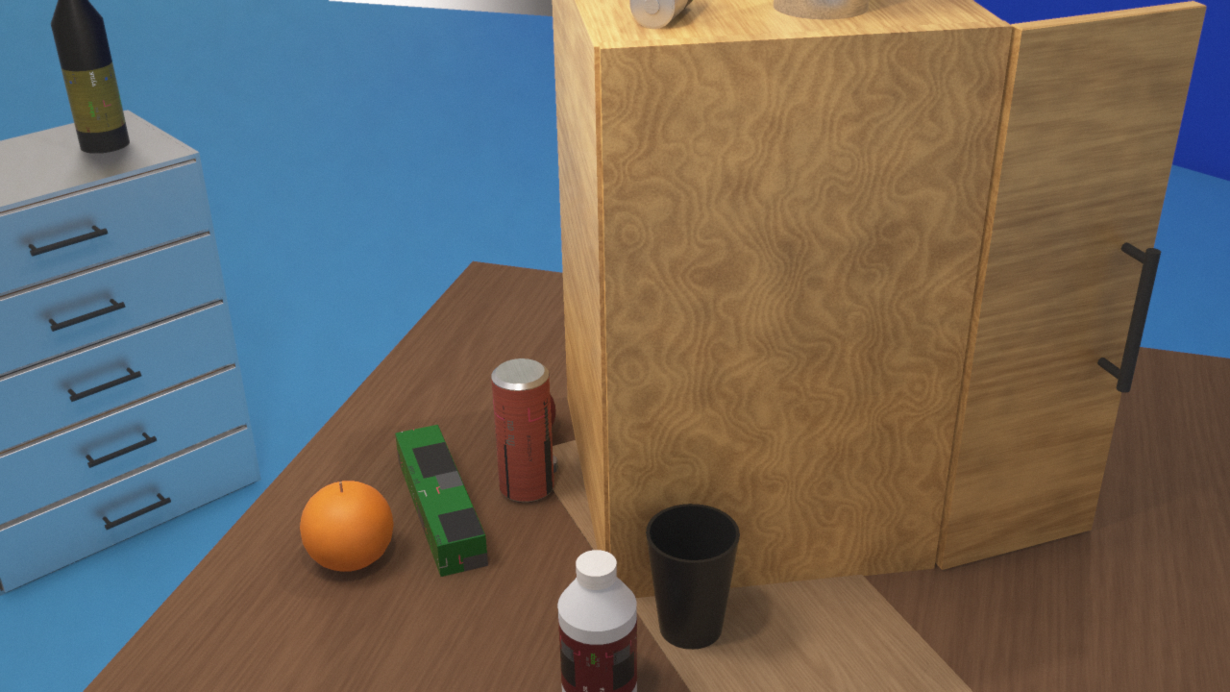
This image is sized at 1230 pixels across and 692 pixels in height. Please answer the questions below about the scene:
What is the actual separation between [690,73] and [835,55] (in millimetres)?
102

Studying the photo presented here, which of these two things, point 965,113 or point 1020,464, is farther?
point 1020,464

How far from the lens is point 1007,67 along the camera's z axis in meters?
0.901

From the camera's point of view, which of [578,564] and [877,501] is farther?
[877,501]

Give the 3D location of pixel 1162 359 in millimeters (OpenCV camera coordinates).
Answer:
(617, 16, 1430)

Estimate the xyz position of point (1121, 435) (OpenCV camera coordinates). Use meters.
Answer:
(0.520, 0.092, 1.301)

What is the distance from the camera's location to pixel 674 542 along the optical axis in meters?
1.052

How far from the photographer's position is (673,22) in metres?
0.904

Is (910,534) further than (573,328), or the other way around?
(573,328)

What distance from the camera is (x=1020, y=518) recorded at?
1.123 meters

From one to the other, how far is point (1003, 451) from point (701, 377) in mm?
282

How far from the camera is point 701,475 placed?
1.039 metres

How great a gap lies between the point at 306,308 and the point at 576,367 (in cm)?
228.3

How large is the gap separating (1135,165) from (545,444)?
562mm

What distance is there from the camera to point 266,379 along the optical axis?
3.056 metres

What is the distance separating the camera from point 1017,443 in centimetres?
107.5

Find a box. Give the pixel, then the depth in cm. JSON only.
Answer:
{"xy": [441, 501], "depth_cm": 116.2}

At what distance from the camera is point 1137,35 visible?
91.4 centimetres

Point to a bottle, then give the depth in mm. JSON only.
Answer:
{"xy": [598, 629], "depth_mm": 933}
